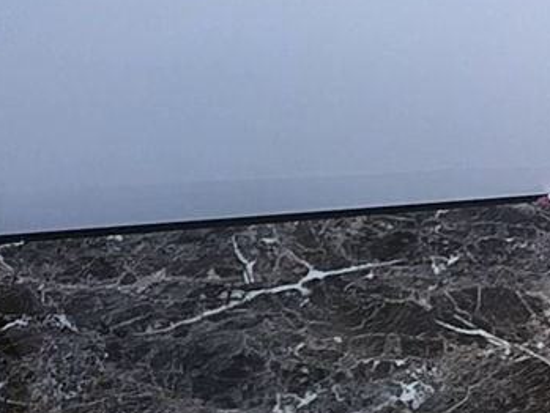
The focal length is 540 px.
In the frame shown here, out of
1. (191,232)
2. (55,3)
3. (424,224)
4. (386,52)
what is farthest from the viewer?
(424,224)

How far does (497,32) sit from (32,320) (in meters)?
0.575

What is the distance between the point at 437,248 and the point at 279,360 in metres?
0.242

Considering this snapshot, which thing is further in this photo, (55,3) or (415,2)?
(415,2)

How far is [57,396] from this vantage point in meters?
0.413

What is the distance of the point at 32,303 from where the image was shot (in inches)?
19.16

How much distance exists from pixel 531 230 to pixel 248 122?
0.383 meters

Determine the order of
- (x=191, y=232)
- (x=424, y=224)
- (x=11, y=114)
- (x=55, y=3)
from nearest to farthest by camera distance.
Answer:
(x=55, y=3) < (x=11, y=114) < (x=191, y=232) < (x=424, y=224)

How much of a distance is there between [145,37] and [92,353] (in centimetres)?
29.3

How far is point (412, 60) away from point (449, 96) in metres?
0.075

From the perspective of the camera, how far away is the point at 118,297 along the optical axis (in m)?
0.507

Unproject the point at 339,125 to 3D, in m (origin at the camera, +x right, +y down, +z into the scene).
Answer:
(0.071, -0.090, 0.592)

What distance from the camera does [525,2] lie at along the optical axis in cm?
53.7

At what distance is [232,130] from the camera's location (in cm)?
56.8

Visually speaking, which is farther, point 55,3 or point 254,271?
point 254,271

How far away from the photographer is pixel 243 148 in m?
0.587

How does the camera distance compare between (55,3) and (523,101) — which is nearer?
(55,3)

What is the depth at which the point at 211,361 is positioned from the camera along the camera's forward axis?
1.501ft

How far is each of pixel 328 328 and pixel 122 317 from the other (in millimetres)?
194

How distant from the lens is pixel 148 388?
0.429 m

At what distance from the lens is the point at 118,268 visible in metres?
0.536

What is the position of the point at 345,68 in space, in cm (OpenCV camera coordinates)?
(7.3, -14.4, 55.1)

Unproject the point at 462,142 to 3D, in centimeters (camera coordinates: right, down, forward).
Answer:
(23.3, -8.0, 64.5)
